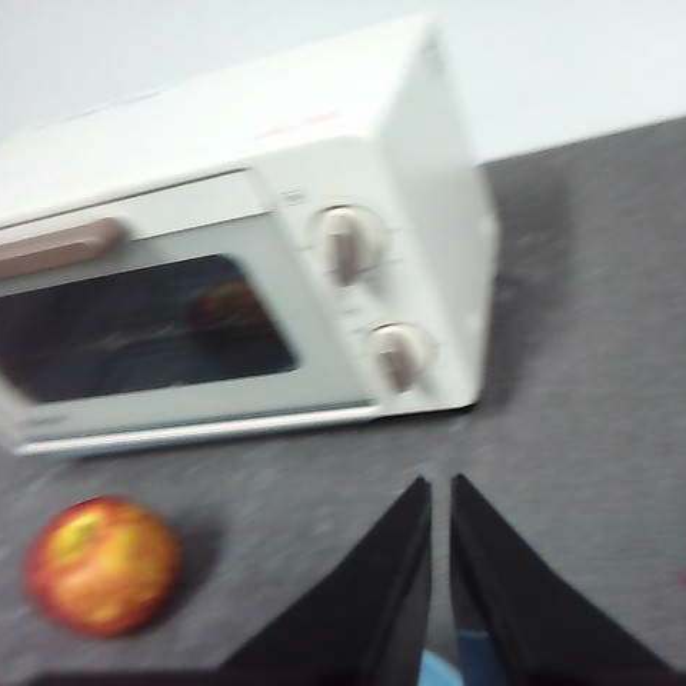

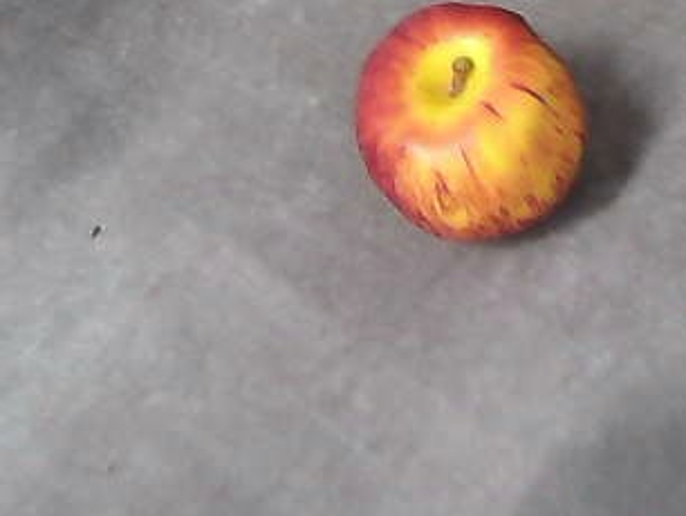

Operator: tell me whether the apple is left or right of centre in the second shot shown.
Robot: Right
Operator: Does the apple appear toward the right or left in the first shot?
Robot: Left
